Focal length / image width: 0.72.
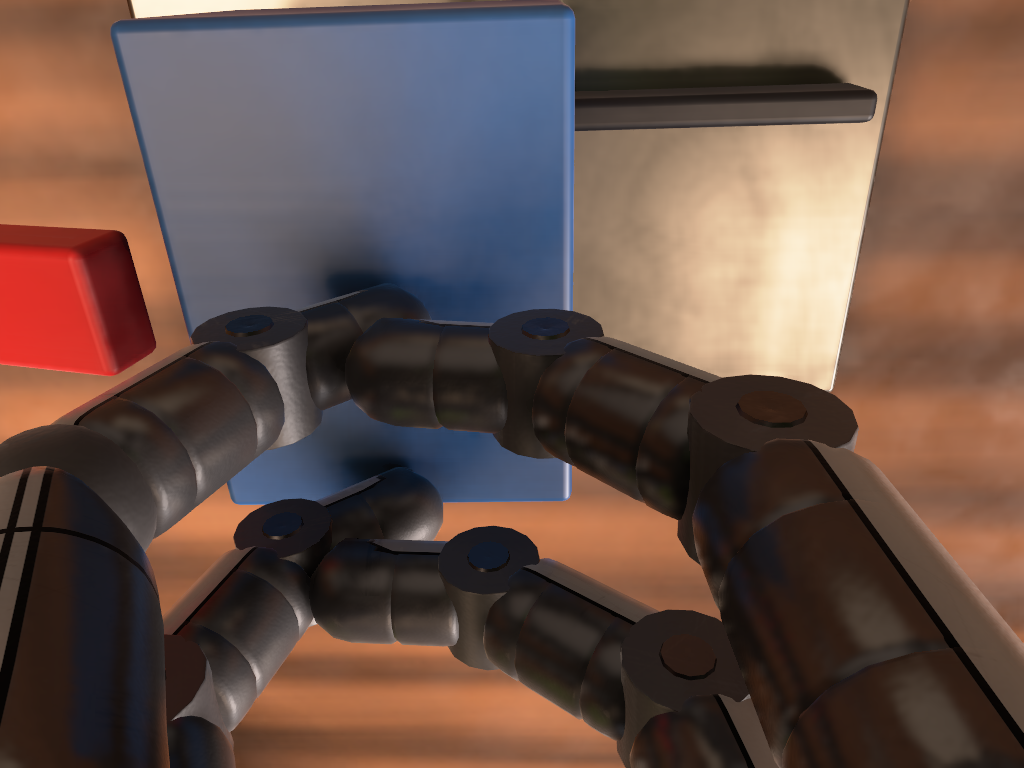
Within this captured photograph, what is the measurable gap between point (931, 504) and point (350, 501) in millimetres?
206

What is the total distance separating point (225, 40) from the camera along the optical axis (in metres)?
0.111

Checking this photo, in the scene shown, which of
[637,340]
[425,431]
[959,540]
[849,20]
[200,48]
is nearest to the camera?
[200,48]

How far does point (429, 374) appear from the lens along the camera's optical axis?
0.102m

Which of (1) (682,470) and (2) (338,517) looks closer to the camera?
(1) (682,470)

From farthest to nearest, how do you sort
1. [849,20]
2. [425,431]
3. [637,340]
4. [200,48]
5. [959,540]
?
1. [959,540]
2. [637,340]
3. [849,20]
4. [425,431]
5. [200,48]

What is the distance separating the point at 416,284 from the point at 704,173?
0.094m

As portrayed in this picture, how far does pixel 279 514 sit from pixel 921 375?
19.3cm

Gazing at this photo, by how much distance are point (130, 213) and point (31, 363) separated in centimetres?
8.6

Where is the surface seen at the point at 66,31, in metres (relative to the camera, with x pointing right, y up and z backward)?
(-0.111, 0.088, -0.186)

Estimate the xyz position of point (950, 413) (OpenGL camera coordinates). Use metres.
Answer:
(0.136, -0.009, -0.231)

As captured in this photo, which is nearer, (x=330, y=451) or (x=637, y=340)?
(x=330, y=451)

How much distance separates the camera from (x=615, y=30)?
0.565 feet

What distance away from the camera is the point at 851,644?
53mm

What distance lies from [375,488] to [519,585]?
0.037 meters

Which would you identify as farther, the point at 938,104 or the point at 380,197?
the point at 938,104

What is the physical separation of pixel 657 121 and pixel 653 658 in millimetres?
118

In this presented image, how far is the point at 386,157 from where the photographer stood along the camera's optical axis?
11.8 centimetres

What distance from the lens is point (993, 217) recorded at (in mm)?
202

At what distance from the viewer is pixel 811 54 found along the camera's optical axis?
17.4cm

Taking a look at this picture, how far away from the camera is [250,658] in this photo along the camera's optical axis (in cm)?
10.6

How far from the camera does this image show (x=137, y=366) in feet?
0.756

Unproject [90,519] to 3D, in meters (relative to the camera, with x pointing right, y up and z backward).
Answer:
(-0.039, -0.012, -0.068)
